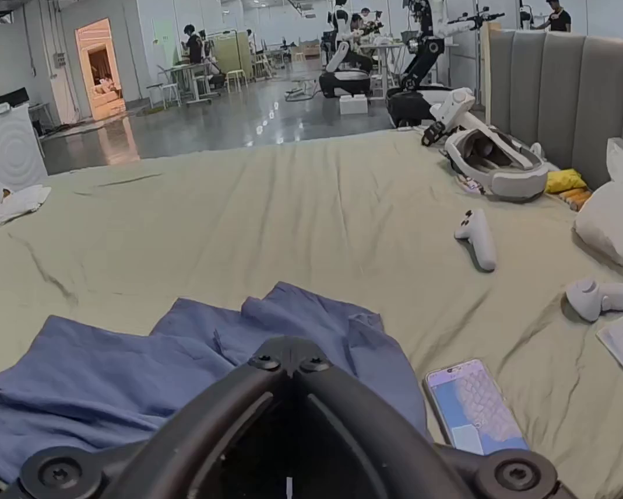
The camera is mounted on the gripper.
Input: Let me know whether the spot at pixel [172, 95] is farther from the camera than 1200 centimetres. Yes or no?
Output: no
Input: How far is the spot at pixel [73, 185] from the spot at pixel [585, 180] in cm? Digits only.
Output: 157
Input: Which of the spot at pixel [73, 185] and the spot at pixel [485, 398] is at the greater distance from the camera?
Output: spot at pixel [73, 185]
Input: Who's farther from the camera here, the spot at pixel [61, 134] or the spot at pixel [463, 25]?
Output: spot at pixel [61, 134]
